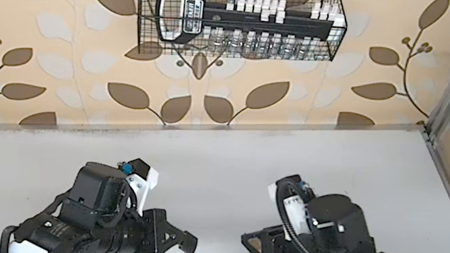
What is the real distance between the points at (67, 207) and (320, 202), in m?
0.333
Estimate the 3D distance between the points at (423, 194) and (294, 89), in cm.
37.3
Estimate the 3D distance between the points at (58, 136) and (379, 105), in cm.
79.3
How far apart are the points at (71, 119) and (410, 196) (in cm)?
81.1
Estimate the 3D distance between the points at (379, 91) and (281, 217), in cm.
72.0
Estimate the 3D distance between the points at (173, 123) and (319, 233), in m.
0.683
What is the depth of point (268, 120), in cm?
124.8
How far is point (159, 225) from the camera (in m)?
0.702
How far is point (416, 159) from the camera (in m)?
1.171
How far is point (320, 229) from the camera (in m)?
0.638
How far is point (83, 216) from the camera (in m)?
0.624
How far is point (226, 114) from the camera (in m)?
1.240
